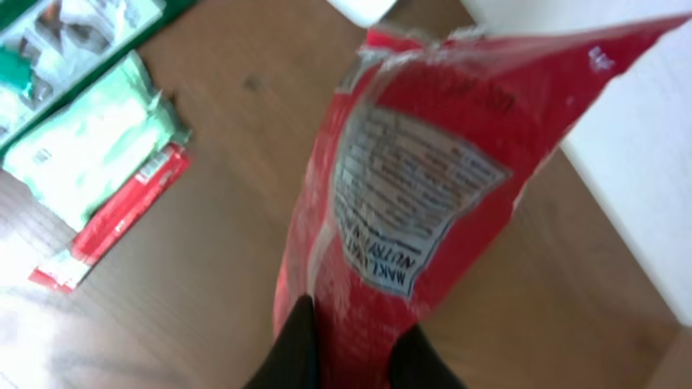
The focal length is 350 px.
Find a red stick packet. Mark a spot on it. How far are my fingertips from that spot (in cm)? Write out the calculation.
Where the fingertips would meet: at (342, 321), depth ≈ 9.5 cm
Red stick packet: at (58, 275), depth ≈ 30.3 cm
Ahead = object depth − fingertip depth = 30.3 − 9.5 = 20.8 cm
Right of the fingertips ≈ -24.7 cm
Down from the fingertips ≈ 3.7 cm
Distance = √(ahead² + right² + down²) = √(20.8² + (-24.7)² + 3.7²) = 32.5 cm
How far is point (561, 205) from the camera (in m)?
0.517
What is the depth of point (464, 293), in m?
0.461
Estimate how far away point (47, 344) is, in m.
0.304
